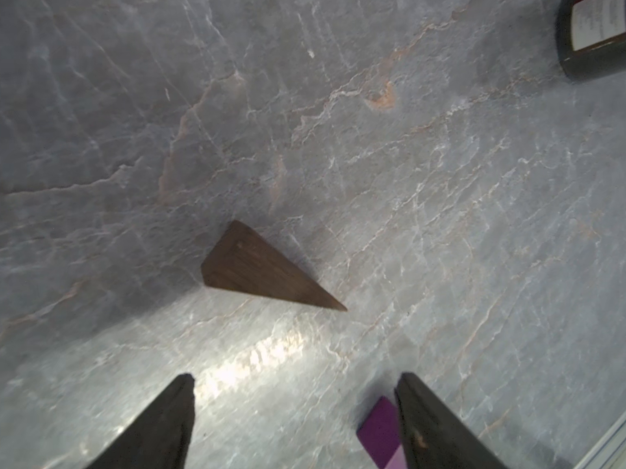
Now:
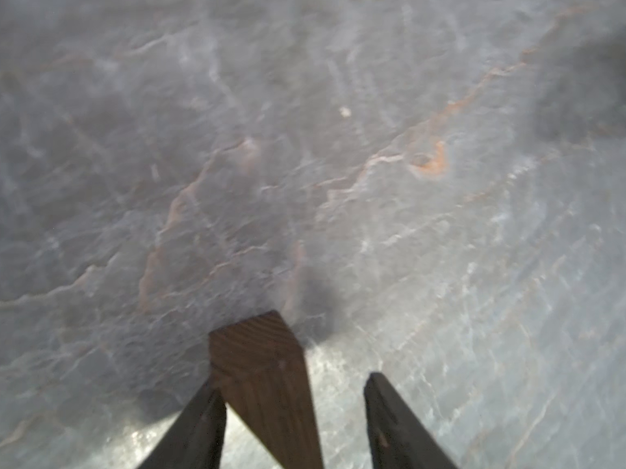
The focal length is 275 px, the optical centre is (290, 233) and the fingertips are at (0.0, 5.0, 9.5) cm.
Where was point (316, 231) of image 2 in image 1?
[292, 148]
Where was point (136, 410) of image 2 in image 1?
[160, 282]
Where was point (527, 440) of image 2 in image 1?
[475, 337]
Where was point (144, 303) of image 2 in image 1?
[162, 197]
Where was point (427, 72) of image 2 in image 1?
[376, 24]
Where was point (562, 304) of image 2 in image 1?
[499, 224]
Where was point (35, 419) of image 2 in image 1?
[85, 282]
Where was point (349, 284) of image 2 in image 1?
[320, 193]
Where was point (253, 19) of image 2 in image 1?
out of view
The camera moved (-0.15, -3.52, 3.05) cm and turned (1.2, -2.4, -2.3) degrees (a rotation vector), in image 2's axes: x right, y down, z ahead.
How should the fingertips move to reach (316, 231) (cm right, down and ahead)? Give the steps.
In image 1: (292, 148)
Lens distortion: small
Without the rotation = (292, 148) rotated by (-1.2, 2.4, 2.3) degrees = (307, 155)
Parallax in y = 155 − 231 = -76 px
Pixels from centre = 155 − 233 = -78 px
Depth = (focal length × move down − pixels from centre × move ahead) / parallax = (275 × (-3.52) − (-78) × 3.05) / (-76) = (-968 − (-237.9)) / (-76) = -730.1 / (-76) = 9.6 cm
Right of the camera = (x − centre x) × depth / focal length = (316 − 290) × 9.6 / 275 = 0.9 cm
Down from the camera = (y − centre y) × depth / focal length = (231 − 233) × 9.6 / 275 = -0.1 cm
Offset = (right, down, depth) − fingertips = (0.9, -0.1, 9.6) − (0.0, 5.0, 9.5) = (0.9, -5.1, 0.1) cm
Would closing now pinch that exact spot? no
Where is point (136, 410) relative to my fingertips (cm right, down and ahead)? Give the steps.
In image 1: (160, 282)
Lens distortion: small
Without the rotation = (160, 282) rotated by (-1.2, 2.4, 2.3) degrees = (171, 282)
Parallax in y = 282 − 410 = -128 px
Pixels from centre = 282 − 233 = 49 px
Depth = (focal length × move down − pixels from centre × move ahead) / parallax = (275 × (-3.52) − 49 × 3.05) / (-128) = (-968 − 149.45) / (-128) = -1117.45 / (-128) = 8.7 cm
Right of the camera ≈ -4.9 cm
Down from the camera ≈ 5.3 cm
Offset = (right, down, depth) − fingertips = (-4.9, 5.3, 8.7) − (0.0, 5.0, 9.5) = (-4.9, 0.3, -0.8) cm
Would closing now pinch that exact spot? maybe
